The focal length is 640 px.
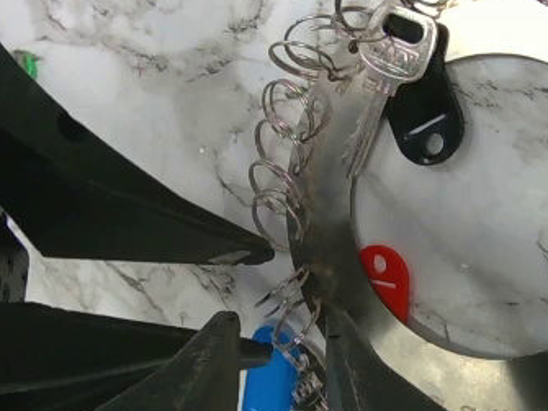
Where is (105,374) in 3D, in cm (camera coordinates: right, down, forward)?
(-4.1, 4.1, 15.8)

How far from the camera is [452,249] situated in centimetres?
19.0

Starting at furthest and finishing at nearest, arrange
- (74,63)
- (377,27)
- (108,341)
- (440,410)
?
1. (74,63)
2. (377,27)
3. (108,341)
4. (440,410)

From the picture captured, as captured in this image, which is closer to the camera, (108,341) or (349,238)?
(108,341)

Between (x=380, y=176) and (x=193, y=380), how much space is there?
0.122 metres

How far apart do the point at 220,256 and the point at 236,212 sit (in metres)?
0.038

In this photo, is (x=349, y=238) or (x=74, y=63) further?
(x=74, y=63)

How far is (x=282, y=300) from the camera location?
23.4cm

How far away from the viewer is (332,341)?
12.0 cm

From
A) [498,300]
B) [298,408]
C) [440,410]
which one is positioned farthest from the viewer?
[298,408]

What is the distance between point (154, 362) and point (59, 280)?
179 mm

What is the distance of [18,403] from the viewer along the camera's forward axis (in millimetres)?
169

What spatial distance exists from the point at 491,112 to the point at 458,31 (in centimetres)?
2.6

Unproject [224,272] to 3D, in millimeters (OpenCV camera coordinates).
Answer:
(-19, 27, 253)

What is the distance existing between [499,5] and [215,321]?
11.8 cm

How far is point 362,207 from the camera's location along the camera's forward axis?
0.211 m

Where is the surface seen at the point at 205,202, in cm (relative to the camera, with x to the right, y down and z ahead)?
(-2.7, -0.1, 25.8)

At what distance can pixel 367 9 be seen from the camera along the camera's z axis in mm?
207

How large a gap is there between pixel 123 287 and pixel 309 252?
112 mm

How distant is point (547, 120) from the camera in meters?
0.171

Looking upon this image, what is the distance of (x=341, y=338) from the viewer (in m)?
0.120

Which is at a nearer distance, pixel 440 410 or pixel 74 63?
pixel 440 410

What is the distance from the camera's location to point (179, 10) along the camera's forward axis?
263 mm
